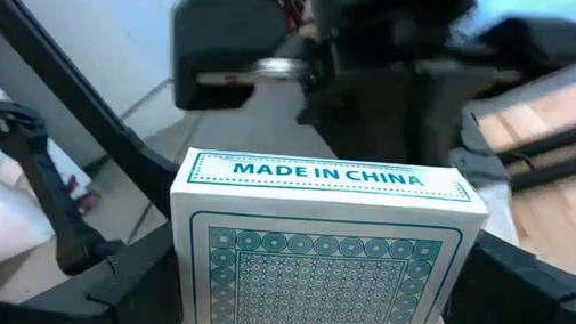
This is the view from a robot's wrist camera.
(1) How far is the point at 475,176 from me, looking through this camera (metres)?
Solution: about 0.493 metres
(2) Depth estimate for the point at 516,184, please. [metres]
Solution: about 0.475 metres
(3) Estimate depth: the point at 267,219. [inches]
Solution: about 3.1 inches
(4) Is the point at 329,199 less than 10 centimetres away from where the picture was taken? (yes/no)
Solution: yes
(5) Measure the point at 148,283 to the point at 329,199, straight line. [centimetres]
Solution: about 3.9 centimetres
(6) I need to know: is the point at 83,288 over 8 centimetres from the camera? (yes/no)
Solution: no
